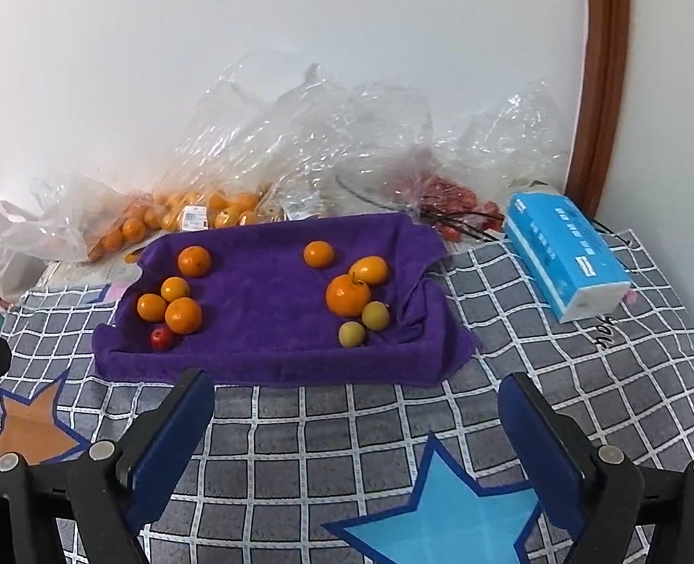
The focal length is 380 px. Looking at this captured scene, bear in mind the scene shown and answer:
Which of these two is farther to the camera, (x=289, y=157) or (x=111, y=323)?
(x=289, y=157)

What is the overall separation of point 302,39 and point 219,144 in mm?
193

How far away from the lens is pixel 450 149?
506 mm

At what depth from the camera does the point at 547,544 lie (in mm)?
193

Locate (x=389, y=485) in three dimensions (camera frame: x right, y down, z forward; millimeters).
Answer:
(31, 155, 255)

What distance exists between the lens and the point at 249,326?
38.3 cm

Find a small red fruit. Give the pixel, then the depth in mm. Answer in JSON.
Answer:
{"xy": [161, 338], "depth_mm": 355}

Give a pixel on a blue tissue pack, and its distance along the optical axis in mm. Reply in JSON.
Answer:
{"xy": [566, 256], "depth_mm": 331}

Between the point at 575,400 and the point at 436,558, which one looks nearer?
the point at 436,558

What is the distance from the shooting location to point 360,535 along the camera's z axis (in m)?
0.222

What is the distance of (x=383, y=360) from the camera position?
31.3 centimetres

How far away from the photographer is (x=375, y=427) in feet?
0.954

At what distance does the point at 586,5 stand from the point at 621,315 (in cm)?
49.4

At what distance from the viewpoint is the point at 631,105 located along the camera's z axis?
0.417 m

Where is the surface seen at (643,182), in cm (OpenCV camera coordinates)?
(46.1, -15.2, 43.4)

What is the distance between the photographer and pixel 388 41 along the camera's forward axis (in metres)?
0.455

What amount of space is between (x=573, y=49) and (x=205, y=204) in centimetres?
64.3

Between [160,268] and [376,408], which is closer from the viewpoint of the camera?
[376,408]

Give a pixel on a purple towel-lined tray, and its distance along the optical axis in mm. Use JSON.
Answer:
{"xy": [265, 366], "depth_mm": 317}

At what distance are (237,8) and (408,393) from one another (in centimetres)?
53.3
